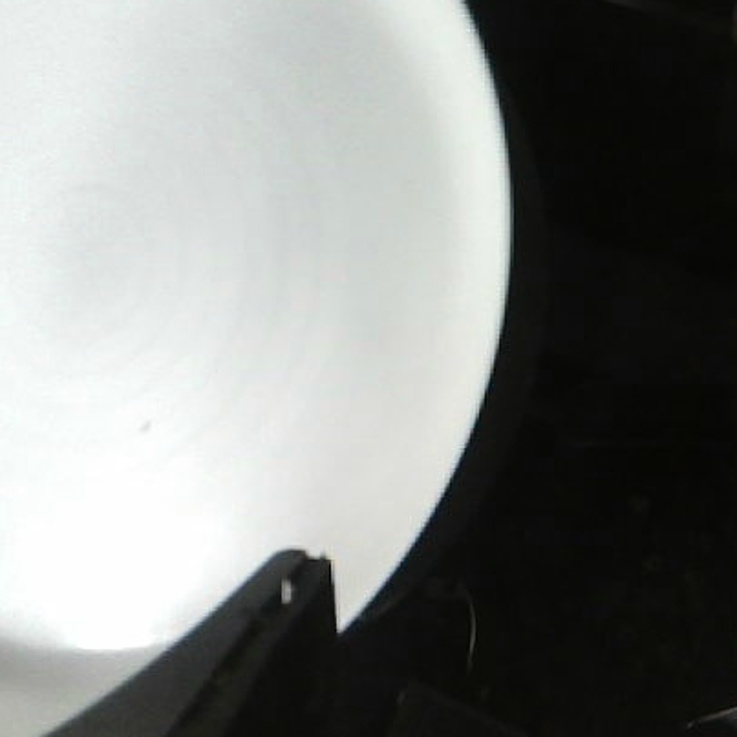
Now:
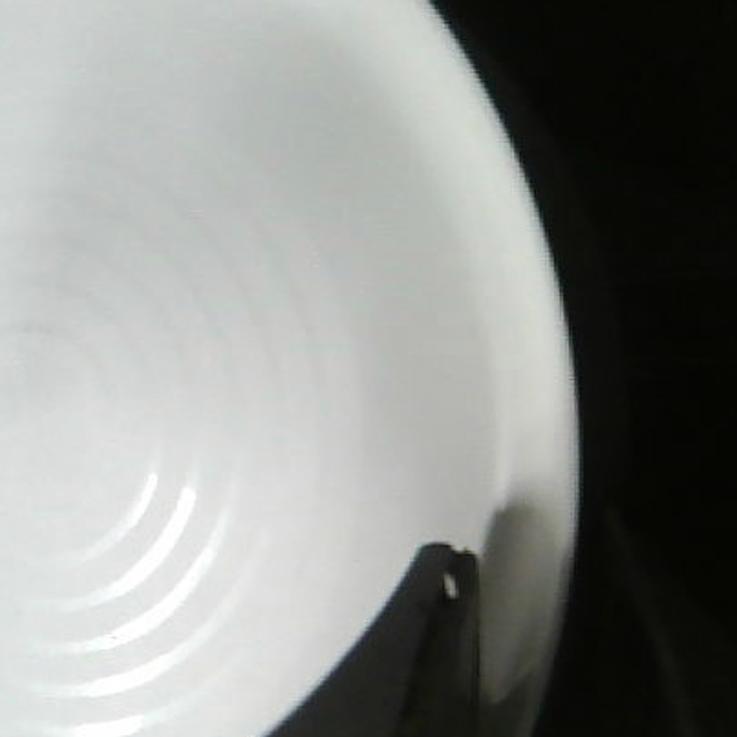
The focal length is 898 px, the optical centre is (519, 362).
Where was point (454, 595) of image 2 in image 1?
on the gripper
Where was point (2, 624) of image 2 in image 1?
[80, 442]
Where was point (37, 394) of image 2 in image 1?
[111, 257]
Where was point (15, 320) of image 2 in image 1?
[93, 201]
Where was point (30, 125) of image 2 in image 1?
[107, 50]
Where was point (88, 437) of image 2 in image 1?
[154, 288]
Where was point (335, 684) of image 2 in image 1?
on the gripper
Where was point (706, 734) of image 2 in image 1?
on the gripper
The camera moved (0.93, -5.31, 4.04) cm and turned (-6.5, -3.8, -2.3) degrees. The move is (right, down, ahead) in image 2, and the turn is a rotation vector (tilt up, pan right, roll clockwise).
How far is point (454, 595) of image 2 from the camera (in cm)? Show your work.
Same point in image 1: it moves with the camera, so can't triangulate
Depth by eye ≈ 9.7 cm
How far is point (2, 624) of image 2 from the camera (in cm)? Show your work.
Same point in image 1: (80, 442)
Lens distortion: small
With the camera's turn undone = (80, 442) rotated by (6.5, 3.8, 2.3) degrees = (152, 323)
Shift in y = 323 - 624 = -301 px
Pixels from centre = 323 - 362 = -39 px
Depth = (focal length × move down - pixels from centre × move ahead) / shift = (898 × (-5.31) - (-39) × 4.04) / (-301) = (-4768.38 - (-157.56)) / (-301) = -4610.82 / (-301) = 15.3 cm
